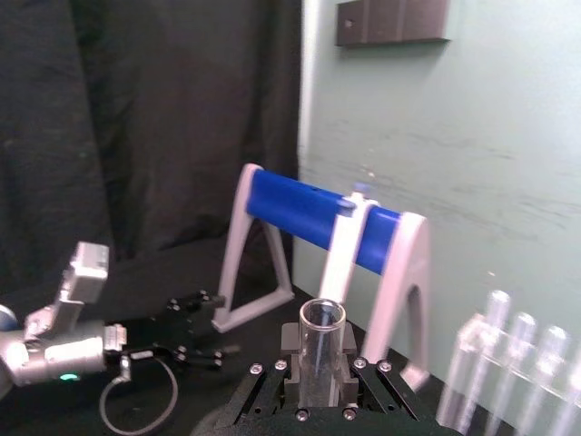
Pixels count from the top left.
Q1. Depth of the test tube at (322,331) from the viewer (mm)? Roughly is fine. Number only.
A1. 132

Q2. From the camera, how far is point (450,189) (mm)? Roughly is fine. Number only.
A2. 745

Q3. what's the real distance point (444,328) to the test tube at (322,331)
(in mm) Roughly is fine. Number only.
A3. 814

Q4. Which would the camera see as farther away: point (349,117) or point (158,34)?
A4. point (349,117)

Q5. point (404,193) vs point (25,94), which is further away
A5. point (404,193)

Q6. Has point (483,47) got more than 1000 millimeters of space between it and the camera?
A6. No

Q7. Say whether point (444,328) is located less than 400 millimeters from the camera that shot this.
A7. No

